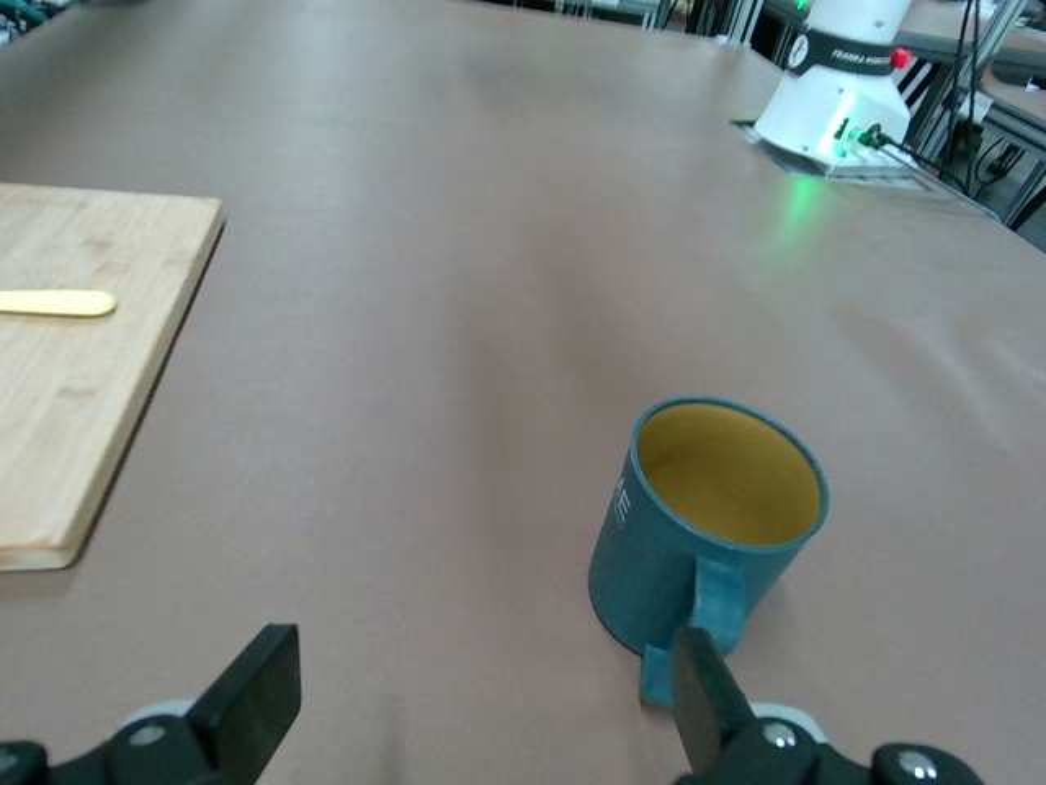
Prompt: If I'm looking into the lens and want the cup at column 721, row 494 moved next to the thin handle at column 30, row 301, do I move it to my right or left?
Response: Right.

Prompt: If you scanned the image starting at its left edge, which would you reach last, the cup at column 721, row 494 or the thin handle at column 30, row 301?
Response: The cup.

